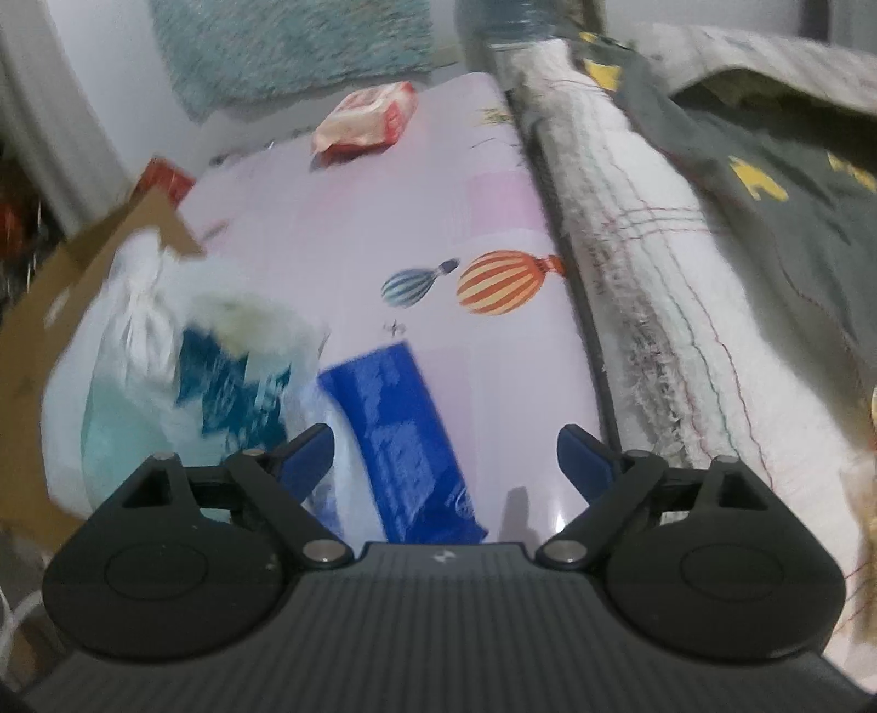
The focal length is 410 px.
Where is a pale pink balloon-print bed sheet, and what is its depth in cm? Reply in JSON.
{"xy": [383, 219], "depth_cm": 39.0}
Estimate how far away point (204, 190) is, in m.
0.658
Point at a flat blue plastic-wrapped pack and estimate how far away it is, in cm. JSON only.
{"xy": [405, 428], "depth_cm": 22.6}
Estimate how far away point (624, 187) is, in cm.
25.8
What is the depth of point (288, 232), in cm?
43.5
